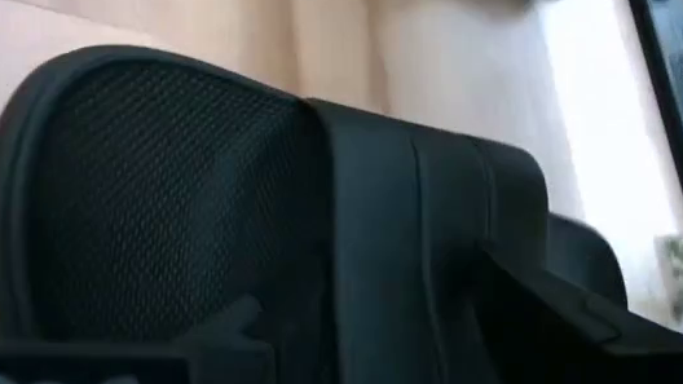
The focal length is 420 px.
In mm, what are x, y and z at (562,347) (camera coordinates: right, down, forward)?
(34, 24, 63)

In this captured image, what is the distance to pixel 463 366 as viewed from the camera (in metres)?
0.104

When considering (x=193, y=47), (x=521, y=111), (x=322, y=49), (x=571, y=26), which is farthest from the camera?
(x=571, y=26)

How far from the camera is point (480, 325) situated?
9.5 centimetres

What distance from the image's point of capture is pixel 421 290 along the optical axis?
103 millimetres

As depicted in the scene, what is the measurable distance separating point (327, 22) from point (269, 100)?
71mm

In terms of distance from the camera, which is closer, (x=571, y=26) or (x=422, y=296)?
(x=422, y=296)

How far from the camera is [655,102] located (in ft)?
1.684

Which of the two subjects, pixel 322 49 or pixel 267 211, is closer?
pixel 267 211

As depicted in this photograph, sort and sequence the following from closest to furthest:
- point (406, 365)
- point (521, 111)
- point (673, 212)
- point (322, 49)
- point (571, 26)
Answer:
point (406, 365) → point (322, 49) → point (521, 111) → point (571, 26) → point (673, 212)

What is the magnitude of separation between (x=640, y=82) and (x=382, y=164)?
54.7 cm

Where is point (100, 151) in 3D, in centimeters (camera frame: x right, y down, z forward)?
(-5.4, -0.9, 9.6)

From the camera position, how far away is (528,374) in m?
0.074

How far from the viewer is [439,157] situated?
110 millimetres

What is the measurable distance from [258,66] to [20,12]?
6.4cm

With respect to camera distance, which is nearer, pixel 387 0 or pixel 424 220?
pixel 424 220

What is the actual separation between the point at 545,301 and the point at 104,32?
12.4 cm

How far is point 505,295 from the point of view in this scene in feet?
0.270

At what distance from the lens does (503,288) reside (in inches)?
3.24

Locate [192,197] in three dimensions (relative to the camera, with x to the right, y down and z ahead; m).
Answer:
(-0.037, 0.001, 0.105)

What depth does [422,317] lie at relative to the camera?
10.2cm

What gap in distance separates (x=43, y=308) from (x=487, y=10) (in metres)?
0.271

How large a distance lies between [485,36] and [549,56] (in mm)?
98
